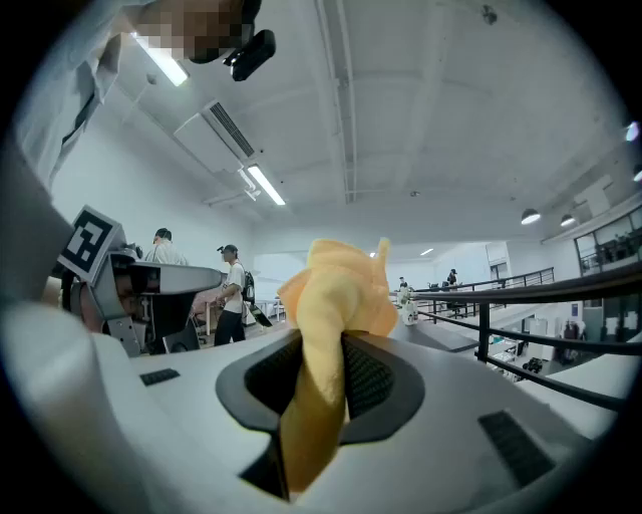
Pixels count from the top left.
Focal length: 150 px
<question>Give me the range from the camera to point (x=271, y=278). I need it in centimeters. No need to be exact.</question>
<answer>approximately 502cm</answer>
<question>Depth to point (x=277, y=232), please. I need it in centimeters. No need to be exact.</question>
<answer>approximately 412cm</answer>
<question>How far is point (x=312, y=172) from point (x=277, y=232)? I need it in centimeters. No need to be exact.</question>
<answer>approximately 196cm</answer>
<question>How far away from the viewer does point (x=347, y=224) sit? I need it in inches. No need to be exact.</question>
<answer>approximately 148in</answer>
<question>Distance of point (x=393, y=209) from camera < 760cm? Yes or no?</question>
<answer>yes</answer>
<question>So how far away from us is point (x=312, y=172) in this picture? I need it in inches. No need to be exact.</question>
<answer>approximately 112in</answer>
